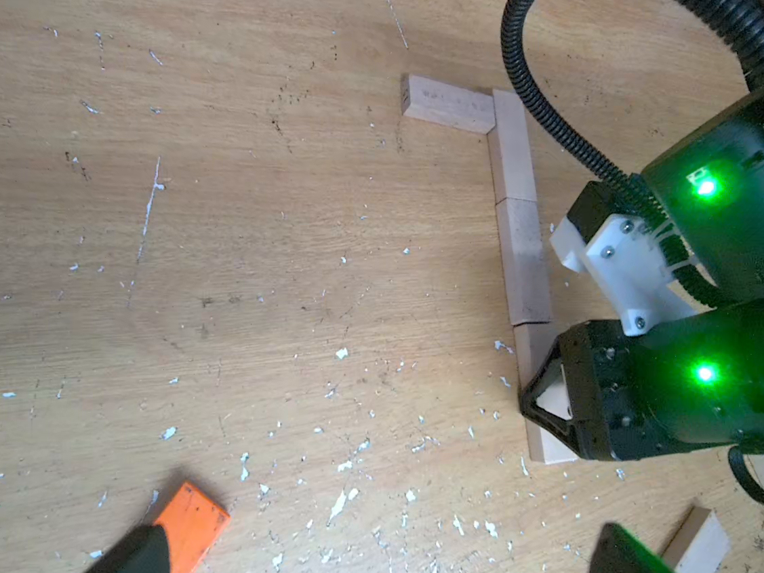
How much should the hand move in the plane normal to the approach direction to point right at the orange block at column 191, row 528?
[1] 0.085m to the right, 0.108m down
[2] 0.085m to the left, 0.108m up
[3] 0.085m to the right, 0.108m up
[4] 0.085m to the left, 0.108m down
4
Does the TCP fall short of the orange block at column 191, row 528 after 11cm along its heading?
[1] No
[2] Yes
1
